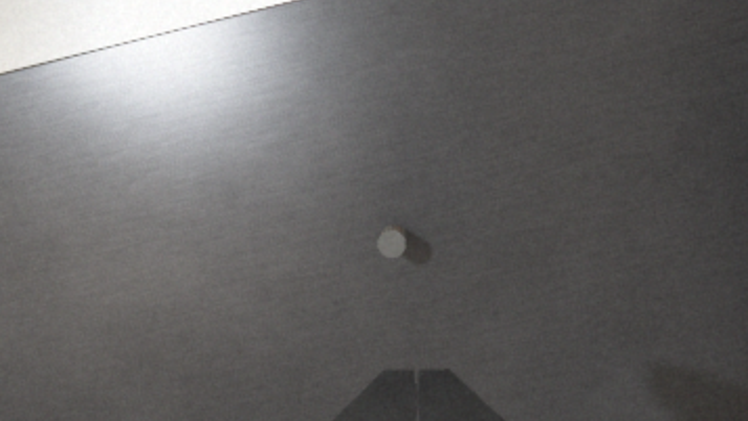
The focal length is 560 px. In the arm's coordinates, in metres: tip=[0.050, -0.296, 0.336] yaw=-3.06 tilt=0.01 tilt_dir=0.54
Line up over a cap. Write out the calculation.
Cap: at (392, 241)
Going straight down, the gripper lands at: (418, 239)
Offset right in the picture ≈ -0.015 m
Offset up in the picture ≈ 0.003 m
Picture right, in the arm's axes = (cos(yaw), sin(yaw)) = (cos(-3.06), sin(-3.06)) = (-0.997, -0.082)
Picture up, in the arm's axes = (-sin(yaw), cos(yaw)) = (0.082, -0.997)
Move = offset right * picture right + offset up * picture up = -0.015 * (-0.997, -0.082) + 0.003 * (0.082, -0.997) = (0.015, -0.002) m
Goal = tip + move = (0.050, -0.296) + (0.015, -0.002) = (0.065, -0.298) m
Distance to move = sqrt(0.015^2 + (-0.002)^2) = 0.015 m
Lined up already (within 0.02 m)? 0.015 < 0.02, so yes
